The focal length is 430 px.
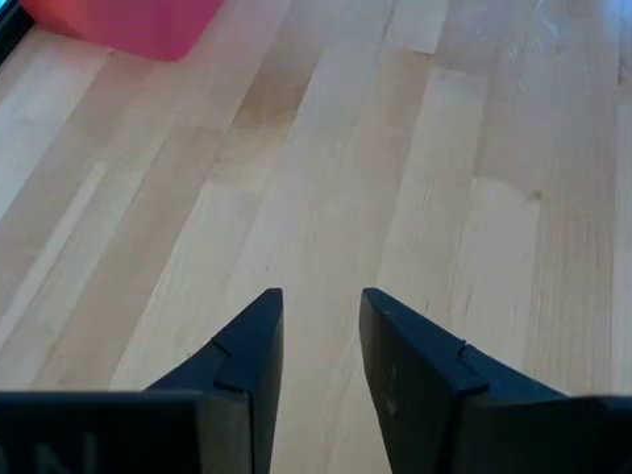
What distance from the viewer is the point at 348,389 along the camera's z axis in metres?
0.25

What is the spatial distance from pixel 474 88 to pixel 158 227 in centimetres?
27.2

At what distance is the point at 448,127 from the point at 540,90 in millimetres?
84

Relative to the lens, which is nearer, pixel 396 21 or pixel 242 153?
pixel 242 153

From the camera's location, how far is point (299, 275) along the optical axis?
0.934ft

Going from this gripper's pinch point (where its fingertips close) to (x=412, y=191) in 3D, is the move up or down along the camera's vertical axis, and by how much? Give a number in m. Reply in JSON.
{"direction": "up", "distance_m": 0.053}

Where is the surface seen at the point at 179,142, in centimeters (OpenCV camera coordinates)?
(-11.0, -7.6, 33.5)

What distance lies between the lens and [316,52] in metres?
0.38

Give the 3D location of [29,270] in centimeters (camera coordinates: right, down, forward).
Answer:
(-20.4, 2.4, 28.6)

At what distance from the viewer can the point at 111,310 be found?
0.899 feet

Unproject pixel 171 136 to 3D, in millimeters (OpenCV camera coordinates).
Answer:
(-117, -82, 338)

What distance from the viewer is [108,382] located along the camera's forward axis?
0.831 ft

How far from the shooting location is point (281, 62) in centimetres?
37.2

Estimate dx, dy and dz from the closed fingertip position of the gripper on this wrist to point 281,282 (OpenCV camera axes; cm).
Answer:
(-2.5, 1.0, 17.3)

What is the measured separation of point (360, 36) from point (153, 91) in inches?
7.45

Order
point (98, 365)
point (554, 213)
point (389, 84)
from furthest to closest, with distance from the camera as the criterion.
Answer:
point (389, 84)
point (554, 213)
point (98, 365)

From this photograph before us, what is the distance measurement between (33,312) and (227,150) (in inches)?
7.10

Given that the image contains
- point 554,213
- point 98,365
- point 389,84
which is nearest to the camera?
point 98,365

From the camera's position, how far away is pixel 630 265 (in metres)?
0.29

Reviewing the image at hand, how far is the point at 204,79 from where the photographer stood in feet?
1.20

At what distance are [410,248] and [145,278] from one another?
181 mm

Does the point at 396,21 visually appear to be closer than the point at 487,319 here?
No

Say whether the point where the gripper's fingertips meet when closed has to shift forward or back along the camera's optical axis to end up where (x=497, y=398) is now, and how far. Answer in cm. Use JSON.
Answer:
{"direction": "back", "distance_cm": 5.1}

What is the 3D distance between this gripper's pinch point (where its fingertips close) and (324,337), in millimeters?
163

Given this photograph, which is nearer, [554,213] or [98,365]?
[98,365]

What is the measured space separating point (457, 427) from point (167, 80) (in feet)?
1.24

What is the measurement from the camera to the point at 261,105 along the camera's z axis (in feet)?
1.15
